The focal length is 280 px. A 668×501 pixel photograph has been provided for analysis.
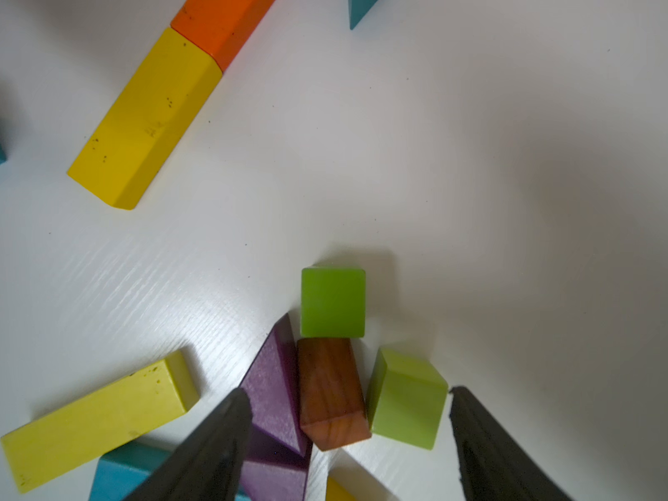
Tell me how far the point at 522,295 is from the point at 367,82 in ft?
0.489

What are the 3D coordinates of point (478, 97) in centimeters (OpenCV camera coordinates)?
(8.8, -8.6, 16.7)

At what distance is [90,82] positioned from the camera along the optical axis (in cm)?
16.4

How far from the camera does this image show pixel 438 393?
0.131 meters

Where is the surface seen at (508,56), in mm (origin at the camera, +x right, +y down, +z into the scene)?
(108, -112, 168)

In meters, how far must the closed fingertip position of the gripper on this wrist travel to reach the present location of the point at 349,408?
0.041

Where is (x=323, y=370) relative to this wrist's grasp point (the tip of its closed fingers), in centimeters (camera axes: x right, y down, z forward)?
(-0.8, 0.7, 4.8)

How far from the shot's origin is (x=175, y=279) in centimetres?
15.9

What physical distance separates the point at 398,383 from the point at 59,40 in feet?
0.838

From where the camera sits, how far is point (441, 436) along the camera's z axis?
160 mm

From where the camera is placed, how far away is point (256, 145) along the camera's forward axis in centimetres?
16.4

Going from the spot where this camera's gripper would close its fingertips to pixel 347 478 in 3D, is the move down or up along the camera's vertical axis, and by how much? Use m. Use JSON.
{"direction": "down", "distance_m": 0.069}

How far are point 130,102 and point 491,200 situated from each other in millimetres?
209

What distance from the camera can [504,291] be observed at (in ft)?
0.534

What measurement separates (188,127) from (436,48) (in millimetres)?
154

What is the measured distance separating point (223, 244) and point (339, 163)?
79 millimetres

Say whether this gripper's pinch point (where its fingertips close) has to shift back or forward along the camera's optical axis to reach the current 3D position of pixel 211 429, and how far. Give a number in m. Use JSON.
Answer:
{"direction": "back", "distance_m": 0.019}

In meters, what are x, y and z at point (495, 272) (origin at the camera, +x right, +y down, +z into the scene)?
(0.096, 0.012, 0.163)

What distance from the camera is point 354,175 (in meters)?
0.163

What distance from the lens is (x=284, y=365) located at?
13.3cm

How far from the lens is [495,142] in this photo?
0.166m

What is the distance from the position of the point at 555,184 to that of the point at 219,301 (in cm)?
20.8
